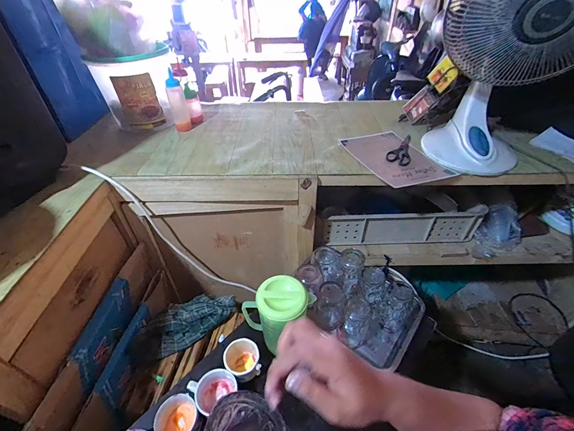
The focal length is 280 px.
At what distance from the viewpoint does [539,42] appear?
57.1 cm

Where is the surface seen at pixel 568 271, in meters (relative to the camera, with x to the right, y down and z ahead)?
(1.325, 0.263, 1.329)

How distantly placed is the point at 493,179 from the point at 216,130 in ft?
2.919

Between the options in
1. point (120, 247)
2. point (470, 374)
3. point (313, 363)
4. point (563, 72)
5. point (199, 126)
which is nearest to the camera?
point (313, 363)

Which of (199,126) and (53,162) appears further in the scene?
(199,126)

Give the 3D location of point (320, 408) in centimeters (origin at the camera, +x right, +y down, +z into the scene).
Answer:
(3.0, 17.2, 25.2)

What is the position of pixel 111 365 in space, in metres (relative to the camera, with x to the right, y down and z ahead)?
(-0.449, 0.383, 0.721)

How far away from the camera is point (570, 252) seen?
41.90 inches

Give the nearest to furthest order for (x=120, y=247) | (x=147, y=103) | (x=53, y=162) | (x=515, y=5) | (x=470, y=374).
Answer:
(x=515, y=5) < (x=53, y=162) < (x=120, y=247) < (x=147, y=103) < (x=470, y=374)

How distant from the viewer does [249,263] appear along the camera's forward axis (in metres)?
1.039

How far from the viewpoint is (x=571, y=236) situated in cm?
111.1

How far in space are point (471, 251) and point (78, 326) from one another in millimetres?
1223

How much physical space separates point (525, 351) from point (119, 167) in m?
1.897

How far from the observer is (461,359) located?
4.119 ft

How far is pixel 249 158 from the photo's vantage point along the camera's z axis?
0.845 metres

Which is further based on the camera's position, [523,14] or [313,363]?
[523,14]

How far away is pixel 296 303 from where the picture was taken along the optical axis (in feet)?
1.940

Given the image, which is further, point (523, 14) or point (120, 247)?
point (120, 247)

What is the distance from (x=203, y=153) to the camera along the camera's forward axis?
876 mm

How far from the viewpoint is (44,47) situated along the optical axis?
0.948 m

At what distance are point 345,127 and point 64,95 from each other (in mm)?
1018

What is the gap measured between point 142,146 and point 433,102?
0.965m

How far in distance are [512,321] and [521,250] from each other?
607 millimetres
